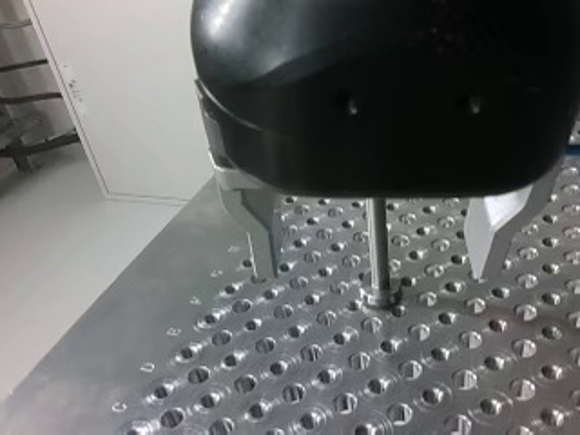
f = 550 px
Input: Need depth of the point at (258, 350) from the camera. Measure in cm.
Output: approximately 22.9 centimeters
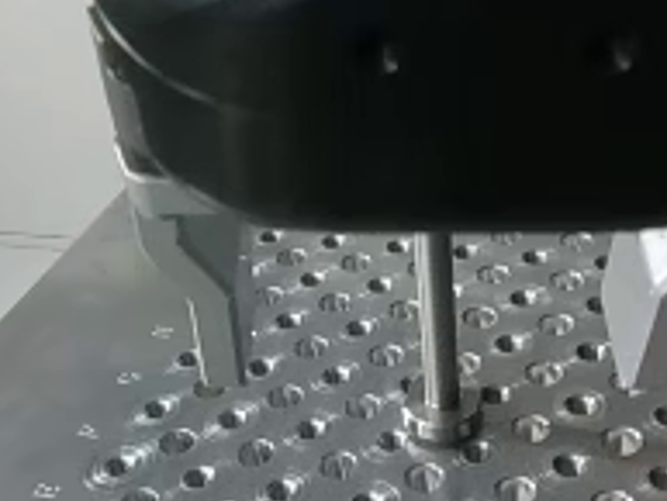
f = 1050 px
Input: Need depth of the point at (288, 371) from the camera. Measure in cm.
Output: approximately 26.5 centimeters
